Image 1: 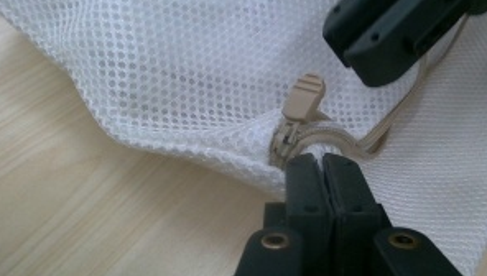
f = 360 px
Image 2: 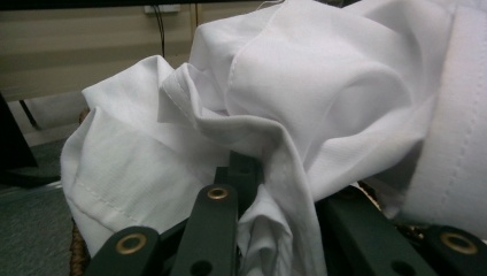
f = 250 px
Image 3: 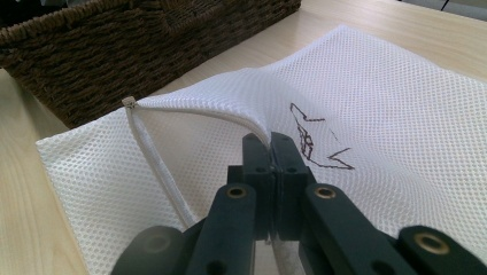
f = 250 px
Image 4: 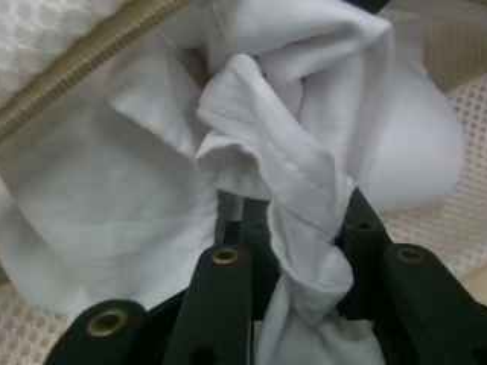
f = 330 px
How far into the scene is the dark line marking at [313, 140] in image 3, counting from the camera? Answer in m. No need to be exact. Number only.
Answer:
0.22
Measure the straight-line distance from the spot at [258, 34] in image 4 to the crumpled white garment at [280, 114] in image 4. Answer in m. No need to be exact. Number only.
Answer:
0.02
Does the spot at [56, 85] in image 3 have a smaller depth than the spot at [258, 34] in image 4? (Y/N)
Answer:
N
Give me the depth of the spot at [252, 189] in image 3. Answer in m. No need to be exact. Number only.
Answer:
0.07
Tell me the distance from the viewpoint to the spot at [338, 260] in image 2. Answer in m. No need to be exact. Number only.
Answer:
0.07
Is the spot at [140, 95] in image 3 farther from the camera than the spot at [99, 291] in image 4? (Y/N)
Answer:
Y
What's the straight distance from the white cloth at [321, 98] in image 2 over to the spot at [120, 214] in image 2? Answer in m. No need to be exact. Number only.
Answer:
0.09
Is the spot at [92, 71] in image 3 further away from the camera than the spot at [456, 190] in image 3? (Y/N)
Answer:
Y
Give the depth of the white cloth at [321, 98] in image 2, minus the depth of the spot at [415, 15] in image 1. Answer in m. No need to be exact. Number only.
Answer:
-0.04
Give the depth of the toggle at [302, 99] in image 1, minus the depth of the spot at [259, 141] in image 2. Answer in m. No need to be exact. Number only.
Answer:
0.06
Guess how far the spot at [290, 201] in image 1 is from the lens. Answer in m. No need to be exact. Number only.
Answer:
0.08
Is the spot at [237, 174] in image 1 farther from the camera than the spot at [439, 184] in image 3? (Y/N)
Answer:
N
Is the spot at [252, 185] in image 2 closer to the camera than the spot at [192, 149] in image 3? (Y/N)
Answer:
Y
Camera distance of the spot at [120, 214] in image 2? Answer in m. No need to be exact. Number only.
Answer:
0.10
